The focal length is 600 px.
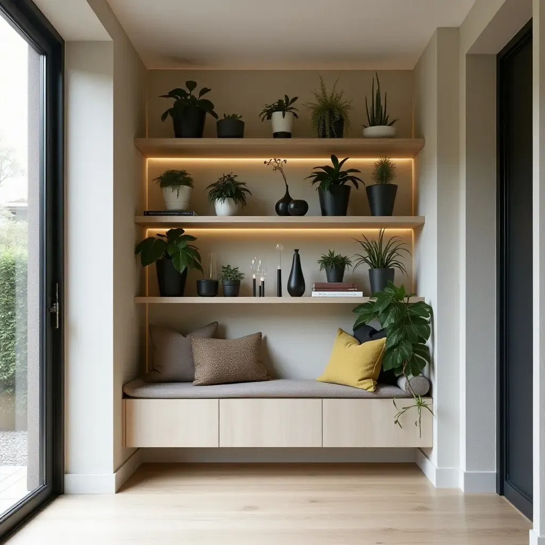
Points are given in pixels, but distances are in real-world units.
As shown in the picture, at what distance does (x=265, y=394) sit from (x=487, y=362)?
1.31 metres

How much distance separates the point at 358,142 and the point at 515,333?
5.03ft

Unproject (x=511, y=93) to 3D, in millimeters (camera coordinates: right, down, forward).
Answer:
(1320, -987, 3303)

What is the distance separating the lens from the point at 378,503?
10.6 ft

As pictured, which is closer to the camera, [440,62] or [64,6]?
[64,6]

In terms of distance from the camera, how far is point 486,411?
342cm

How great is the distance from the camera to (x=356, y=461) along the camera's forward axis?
13.3 ft

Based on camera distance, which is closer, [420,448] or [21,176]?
[21,176]

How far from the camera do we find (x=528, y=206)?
305 cm

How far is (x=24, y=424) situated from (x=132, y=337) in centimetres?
100

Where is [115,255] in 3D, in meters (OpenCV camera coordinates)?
(-0.90, -0.10, 3.41)

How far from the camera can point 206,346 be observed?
3824 millimetres

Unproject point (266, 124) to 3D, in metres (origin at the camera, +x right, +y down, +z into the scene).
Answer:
(-0.04, -1.05, 4.24)

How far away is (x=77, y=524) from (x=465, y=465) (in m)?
2.12

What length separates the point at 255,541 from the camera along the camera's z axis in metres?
2.73

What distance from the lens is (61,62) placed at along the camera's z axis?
10.9 feet

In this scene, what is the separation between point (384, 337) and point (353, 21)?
1.91m

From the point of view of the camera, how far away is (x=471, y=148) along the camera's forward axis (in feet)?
11.4

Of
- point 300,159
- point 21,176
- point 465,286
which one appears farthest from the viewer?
point 300,159

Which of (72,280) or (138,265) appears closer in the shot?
(72,280)

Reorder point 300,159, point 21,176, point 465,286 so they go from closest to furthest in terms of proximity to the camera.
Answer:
point 21,176
point 465,286
point 300,159

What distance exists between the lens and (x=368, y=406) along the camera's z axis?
142 inches

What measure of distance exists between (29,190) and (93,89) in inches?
29.2
